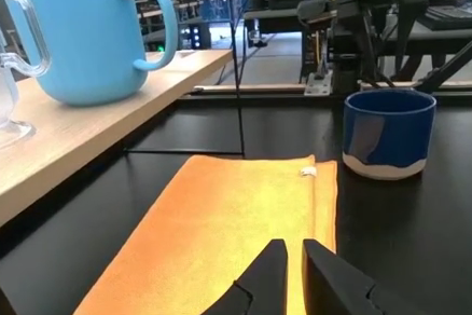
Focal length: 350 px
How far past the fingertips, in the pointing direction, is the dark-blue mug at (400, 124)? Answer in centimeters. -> I'd say 29.6 cm.
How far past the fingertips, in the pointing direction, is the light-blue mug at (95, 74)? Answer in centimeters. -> I'd say 16.4 cm.
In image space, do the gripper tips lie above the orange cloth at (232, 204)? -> No.
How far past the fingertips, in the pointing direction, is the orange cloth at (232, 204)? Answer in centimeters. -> I'd say 26.7 cm.
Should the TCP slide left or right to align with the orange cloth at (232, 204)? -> Left for the orange cloth at (232, 204).
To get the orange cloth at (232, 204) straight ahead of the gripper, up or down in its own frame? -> For pointing at the orange cloth at (232, 204), the required vertical shift in the gripper frame is down.
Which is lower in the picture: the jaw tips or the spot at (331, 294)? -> The spot at (331, 294) is lower in the picture.
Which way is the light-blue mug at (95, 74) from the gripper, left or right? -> I'm going with left.
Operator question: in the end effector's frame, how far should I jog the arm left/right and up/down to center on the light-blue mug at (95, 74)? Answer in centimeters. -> Move 13.0 cm to the left and 5.3 cm up.
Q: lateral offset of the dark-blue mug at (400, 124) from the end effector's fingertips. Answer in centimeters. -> 14.2 cm to the right or so.
